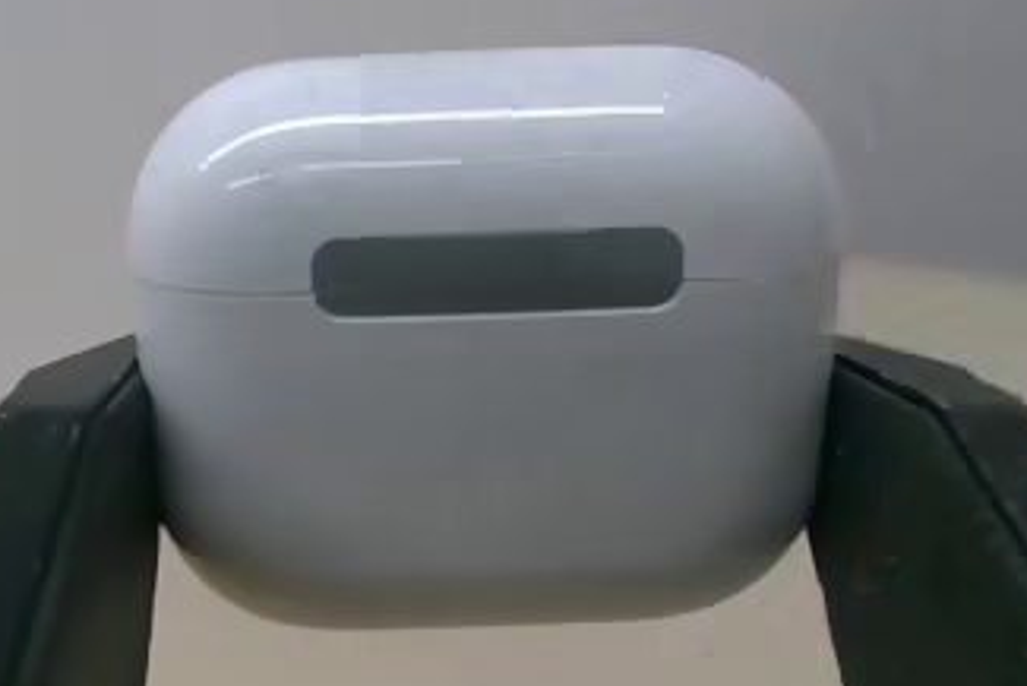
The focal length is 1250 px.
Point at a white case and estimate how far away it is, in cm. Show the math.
Location: (481, 336)
Endpoints: (139, 346), (828, 326)
Span in pixels = sqrt((828 - 139)**2 + (346 - 326)**2) = 689 px
Real span ~ 4.7 cm
Distance = focal length * real span / span in pixels = 1250 * 4.7 / 689 = 8.5 cm
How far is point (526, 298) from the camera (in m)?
0.083
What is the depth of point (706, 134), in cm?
8.1
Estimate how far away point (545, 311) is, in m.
0.083
